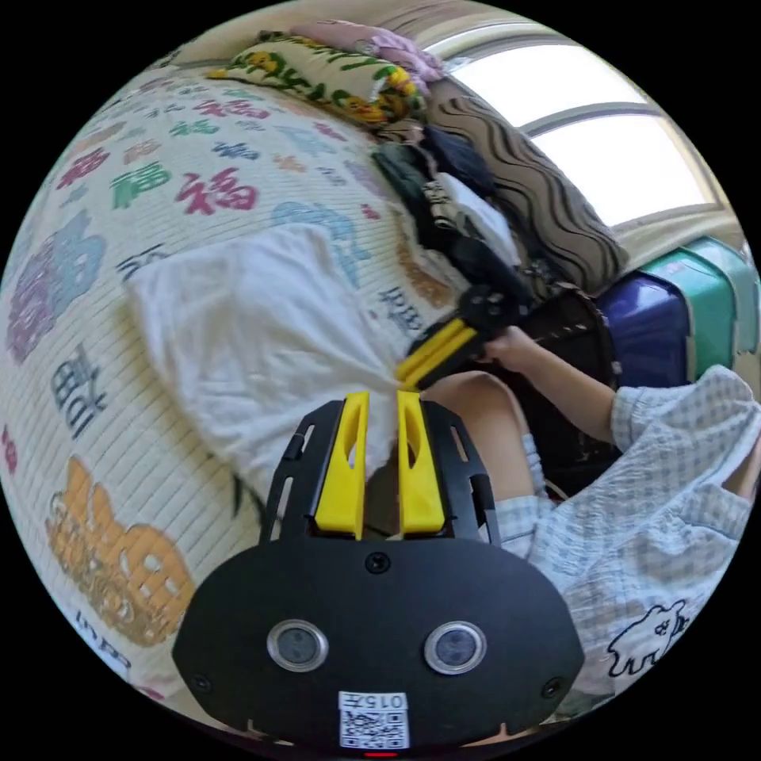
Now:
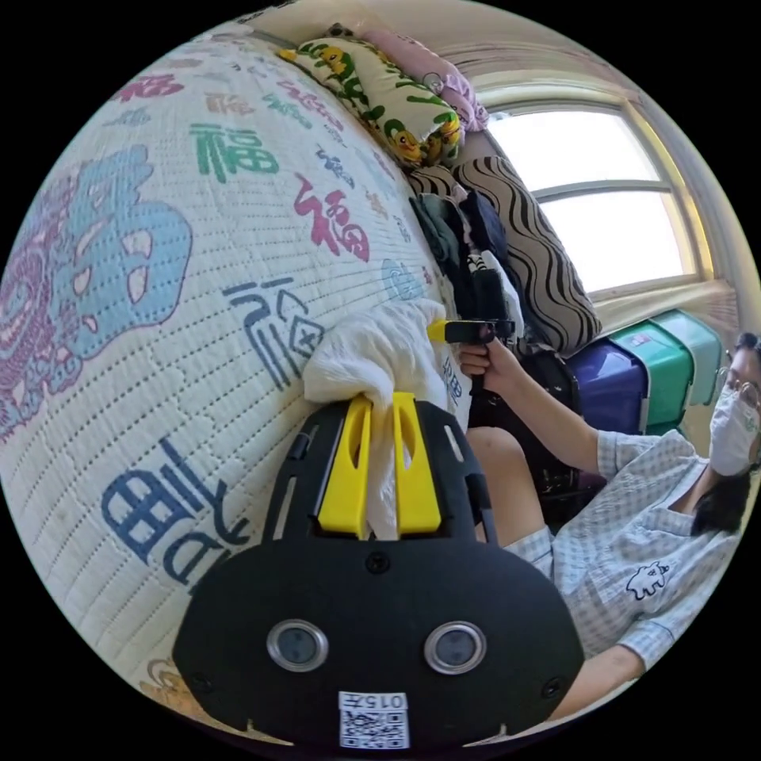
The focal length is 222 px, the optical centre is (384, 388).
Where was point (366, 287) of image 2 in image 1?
[242, 228]
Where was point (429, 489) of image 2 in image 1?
moved
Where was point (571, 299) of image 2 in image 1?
[585, 225]
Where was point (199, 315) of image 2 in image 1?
[101, 282]
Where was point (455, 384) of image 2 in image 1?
[411, 314]
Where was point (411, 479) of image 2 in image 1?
moved
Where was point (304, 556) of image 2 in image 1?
on the gripper
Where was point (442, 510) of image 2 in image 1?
on the gripper
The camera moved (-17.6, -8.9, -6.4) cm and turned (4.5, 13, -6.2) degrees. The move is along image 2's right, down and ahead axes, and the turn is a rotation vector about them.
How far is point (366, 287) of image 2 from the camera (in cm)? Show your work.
In image 1: (242, 228)
Lens distortion: too large to triangulate
Estimated depth ≈ 23.1 cm
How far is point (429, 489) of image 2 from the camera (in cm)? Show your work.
In image 1: it moved, so can't triangulate
Estimated depth ≈ 7.0 cm
